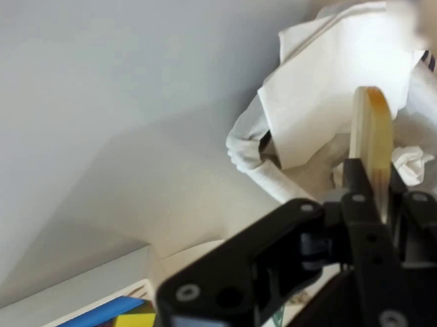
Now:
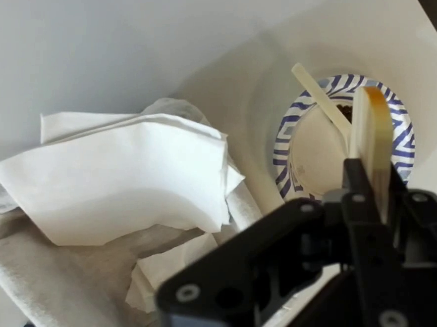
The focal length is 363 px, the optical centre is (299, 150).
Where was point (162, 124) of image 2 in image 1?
[355, 16]
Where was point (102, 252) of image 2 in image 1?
[305, 170]
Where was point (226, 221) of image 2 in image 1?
[403, 105]
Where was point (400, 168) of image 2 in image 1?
out of view
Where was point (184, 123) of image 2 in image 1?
[371, 7]
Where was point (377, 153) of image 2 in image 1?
moved
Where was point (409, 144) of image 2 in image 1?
out of view
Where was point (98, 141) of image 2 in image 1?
[314, 48]
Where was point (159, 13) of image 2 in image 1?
out of view
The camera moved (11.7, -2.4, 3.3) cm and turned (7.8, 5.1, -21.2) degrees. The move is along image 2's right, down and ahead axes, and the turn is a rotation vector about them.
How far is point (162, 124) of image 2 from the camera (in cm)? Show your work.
Match in image 1: (355, 16)
Lens distortion: small
Without the rotation = (355, 16) rotated by (-7.8, -5.1, 21.2) degrees = (355, 92)
Shift in x = 355 - 162 = 193 px
Pixels from centre = 355 - 299 = 56 px
Depth = (focal length * move right - pixels from centre * move ahead) / shift = (363 * 11.7 - 56 * 3.3) / 193 = (4247.1 - 184.8) / 193 = 4062.3 / 193 = 21.0 cm
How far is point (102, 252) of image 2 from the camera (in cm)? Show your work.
Match in image 1: (305, 170)
Lens distortion: small
Without the rotation = (305, 170) rotated by (-7.8, -5.1, 21.2) degrees = (256, 214)
Shift in x = 256 - 102 = 154 px
Pixels from centre = 256 - 299 = -43 px
Depth = (focal length * move right - pixels from centre * move ahead) / shift = (363 * 11.7 - (-43) * 3.3) / 154 = (4247.1 - (-141.9)) / 154 = 4389 / 154 = 28.5 cm
